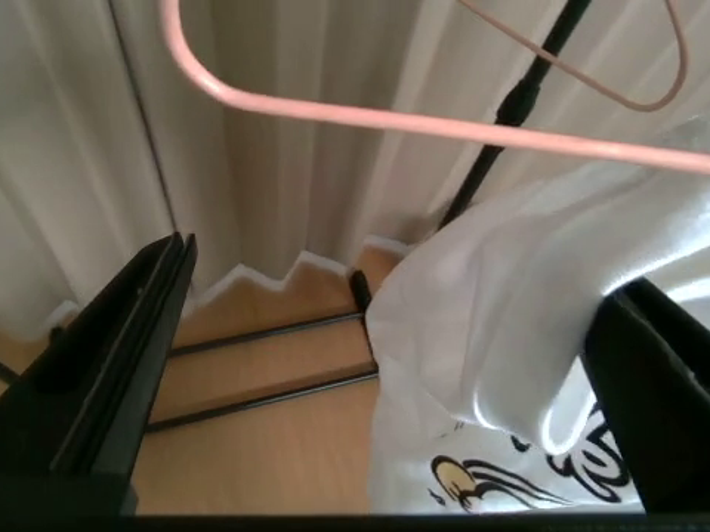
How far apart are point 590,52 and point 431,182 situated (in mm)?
413

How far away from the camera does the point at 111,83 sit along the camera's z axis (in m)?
0.634

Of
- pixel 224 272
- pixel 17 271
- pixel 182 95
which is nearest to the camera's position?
pixel 182 95

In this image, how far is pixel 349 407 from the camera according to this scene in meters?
1.214

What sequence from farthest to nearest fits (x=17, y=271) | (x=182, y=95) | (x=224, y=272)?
(x=224, y=272)
(x=17, y=271)
(x=182, y=95)

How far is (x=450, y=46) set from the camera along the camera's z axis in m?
0.798

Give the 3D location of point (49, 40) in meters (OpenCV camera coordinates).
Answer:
(-0.374, -0.277, 0.569)

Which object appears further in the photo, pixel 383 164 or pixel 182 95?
pixel 383 164

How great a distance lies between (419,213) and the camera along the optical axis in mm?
1281

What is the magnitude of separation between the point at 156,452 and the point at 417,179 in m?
0.871

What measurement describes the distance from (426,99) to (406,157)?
17.3cm

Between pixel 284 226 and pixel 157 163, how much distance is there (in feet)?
1.197

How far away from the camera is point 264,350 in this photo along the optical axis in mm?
1241

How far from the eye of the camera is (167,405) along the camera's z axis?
3.689ft

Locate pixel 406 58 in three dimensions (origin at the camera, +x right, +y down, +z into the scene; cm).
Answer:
(8.3, -34.0, 78.9)

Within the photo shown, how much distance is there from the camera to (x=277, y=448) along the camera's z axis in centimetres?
112.5

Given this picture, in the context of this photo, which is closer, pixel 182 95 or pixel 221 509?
pixel 182 95

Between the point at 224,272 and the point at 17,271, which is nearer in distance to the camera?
the point at 17,271

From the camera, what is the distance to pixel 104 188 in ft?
2.685

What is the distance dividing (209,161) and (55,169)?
245mm

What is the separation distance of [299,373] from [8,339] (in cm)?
69.3

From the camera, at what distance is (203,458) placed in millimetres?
1082

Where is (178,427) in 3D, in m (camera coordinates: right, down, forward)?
(-0.414, 0.379, 1.107)
